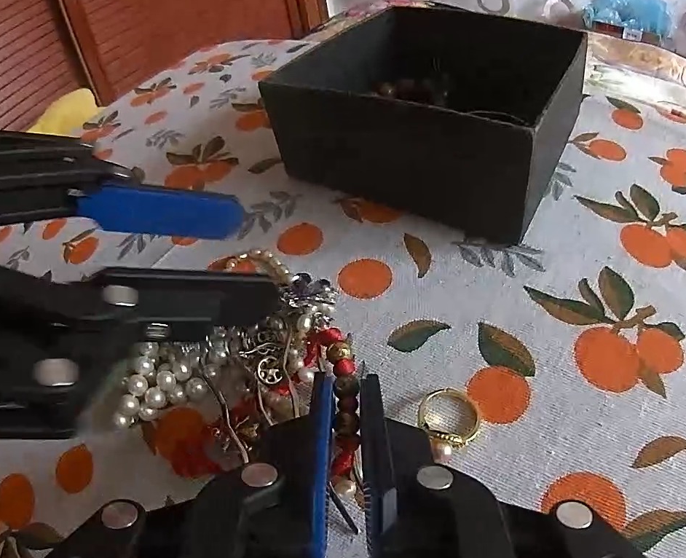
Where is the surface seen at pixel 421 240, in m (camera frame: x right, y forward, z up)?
(0.033, 0.187, 0.016)

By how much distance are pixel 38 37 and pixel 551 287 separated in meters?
0.979

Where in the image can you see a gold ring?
(447, 417)

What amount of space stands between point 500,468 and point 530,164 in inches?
3.97

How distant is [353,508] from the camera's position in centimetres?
12.1

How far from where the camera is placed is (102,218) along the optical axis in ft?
0.455

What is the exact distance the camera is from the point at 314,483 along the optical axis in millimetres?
78

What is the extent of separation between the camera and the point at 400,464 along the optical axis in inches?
3.27

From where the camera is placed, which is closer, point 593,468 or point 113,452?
point 593,468

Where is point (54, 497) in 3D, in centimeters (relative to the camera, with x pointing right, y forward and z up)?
(-11.1, 13.2, -8.4)

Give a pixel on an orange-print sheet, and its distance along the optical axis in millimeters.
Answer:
(676, 297), 144 millimeters

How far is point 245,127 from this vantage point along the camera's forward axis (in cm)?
28.3

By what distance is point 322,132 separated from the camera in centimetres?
19.2

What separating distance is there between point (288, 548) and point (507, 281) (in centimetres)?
13.1

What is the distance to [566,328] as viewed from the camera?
14.7cm

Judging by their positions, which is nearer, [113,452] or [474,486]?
[474,486]

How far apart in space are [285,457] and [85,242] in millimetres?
211

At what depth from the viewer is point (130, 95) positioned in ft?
1.274

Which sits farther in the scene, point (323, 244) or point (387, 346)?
point (323, 244)
